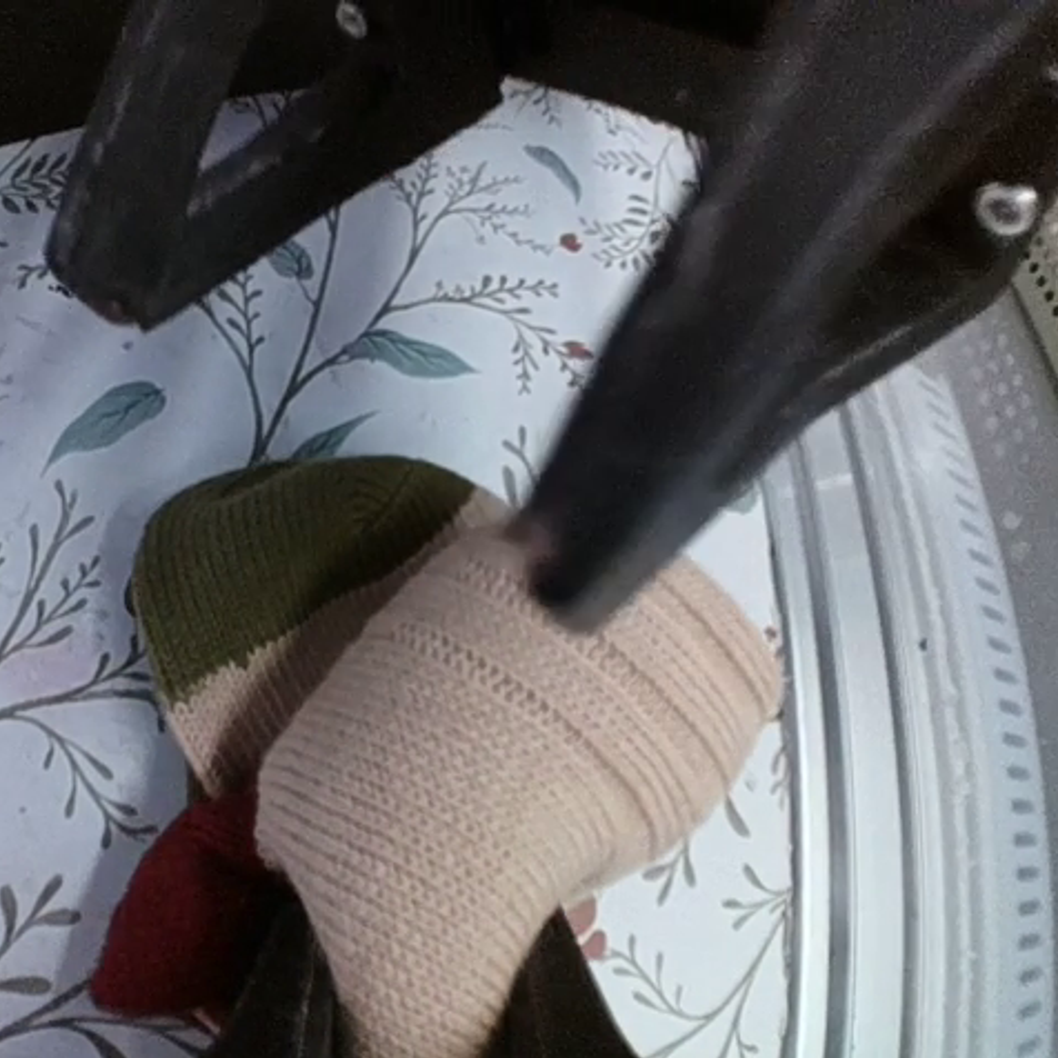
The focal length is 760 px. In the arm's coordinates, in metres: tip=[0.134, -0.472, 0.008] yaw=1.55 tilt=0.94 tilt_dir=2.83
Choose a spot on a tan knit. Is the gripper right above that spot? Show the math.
Tan knit: at (470, 759)
Spot straight below the gripper: (373, 898)
Gap right in the image: about -0.006 m, after correcting for the viewing angle (in raw pixels, the point is right of the landing spot)
Gap up in the image: about 0.017 m
Image right, in the arm's axes = (cos(yaw), sin(yaw)) = (cos(1.55), sin(1.55)) = (0.021, 1.000)
Image up, in the arm's axes = (-sin(yaw), cos(yaw)) = (-1.000, 0.021)
Move = gap right * image right + gap up * image up = -0.006 * (0.021, 1.000) + 0.017 * (-1.000, 0.021) = (-0.017, -0.006) m
Target = tip + move = (0.134, -0.472) + (-0.017, -0.006) = (0.117, -0.478) m
Length of the move = sqrt((-0.017)^2 + (-0.006)^2) = 0.018 m
Lined up (within 0.02 m)? 0.018 < 0.02, so yes
